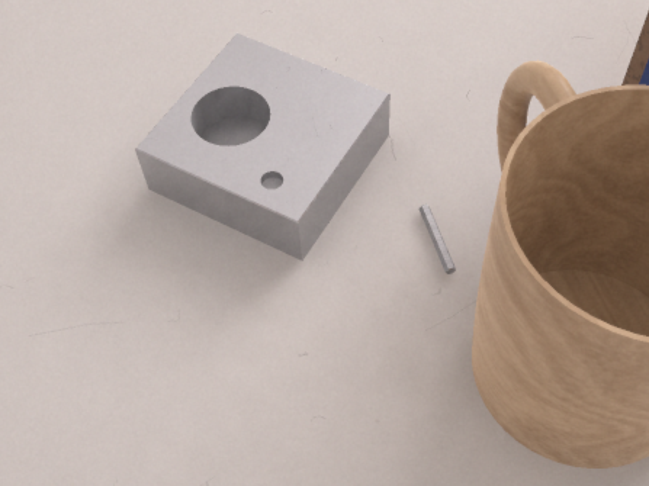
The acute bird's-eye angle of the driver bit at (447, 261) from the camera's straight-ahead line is 12 deg.
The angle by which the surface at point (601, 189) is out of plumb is 2 deg.
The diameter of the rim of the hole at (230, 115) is 2.9 cm.
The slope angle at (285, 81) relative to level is 0 deg.
